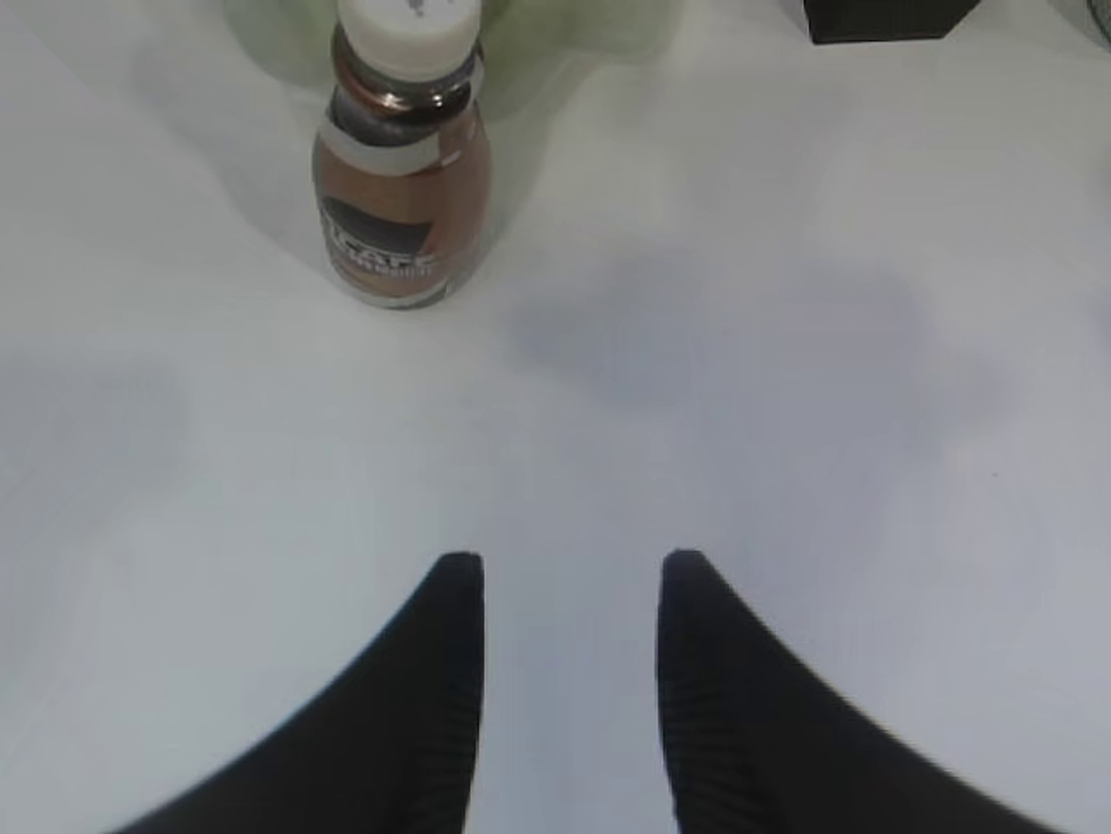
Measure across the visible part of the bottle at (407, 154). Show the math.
True size ≈ 5.3 cm
Edges: (313, 154), (490, 154)
Size in pixels = 490 − 313 = 177 px
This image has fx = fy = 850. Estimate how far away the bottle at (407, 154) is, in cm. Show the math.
Depth = focal length × true size ÷ size in pixels = 850 × 5.3 ÷ 177 = 25.5 cm
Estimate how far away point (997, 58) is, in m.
0.427
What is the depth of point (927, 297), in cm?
39.1
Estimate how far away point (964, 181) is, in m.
0.408
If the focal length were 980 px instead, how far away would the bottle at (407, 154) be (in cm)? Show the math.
Depth = focal length × true size ÷ size in pixels = 980 × 5.3 ÷ 177 = 29.3 cm
